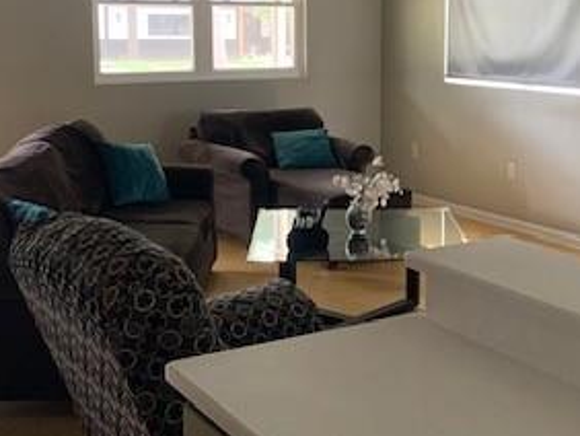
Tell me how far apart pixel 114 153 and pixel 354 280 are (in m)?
1.57

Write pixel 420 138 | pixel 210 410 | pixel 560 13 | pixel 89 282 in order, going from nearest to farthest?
pixel 210 410 < pixel 89 282 < pixel 560 13 < pixel 420 138

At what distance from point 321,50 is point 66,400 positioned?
4572 mm

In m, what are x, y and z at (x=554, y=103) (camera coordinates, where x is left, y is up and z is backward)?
(-1.81, 0.78, -6.56)

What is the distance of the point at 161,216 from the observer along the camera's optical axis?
5.36m

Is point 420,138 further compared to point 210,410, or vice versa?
point 420,138

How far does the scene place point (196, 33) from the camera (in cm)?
750

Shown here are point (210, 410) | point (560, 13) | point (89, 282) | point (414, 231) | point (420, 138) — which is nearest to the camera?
point (210, 410)

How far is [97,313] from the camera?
2.40 meters

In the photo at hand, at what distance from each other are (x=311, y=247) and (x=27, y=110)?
301 cm

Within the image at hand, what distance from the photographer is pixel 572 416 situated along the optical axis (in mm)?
1614

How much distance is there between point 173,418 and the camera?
247cm

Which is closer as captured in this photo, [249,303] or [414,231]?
[249,303]

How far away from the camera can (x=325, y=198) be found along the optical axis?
602 cm

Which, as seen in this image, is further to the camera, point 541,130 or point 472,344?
point 541,130

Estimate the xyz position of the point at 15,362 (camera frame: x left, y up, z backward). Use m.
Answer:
(1.02, -0.54, -3.82)

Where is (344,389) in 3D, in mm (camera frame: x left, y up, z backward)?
(-97, -298, -1732)

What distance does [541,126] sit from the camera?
264 inches

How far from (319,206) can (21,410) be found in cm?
246

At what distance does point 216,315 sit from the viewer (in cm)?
276

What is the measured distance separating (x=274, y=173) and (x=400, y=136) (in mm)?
1889

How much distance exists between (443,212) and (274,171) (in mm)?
1534

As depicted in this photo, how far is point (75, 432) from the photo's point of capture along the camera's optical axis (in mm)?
3785
